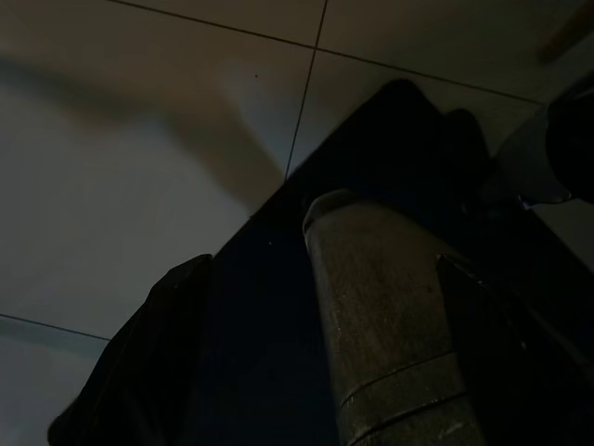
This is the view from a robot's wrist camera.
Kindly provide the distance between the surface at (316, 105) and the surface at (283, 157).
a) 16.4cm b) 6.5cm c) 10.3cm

c

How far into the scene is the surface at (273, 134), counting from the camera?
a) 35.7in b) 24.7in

b

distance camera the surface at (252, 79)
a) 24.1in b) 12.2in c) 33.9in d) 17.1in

a

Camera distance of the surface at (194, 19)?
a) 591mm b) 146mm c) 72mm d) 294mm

a

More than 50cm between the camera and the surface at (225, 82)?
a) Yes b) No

a

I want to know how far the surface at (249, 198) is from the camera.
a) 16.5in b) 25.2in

b

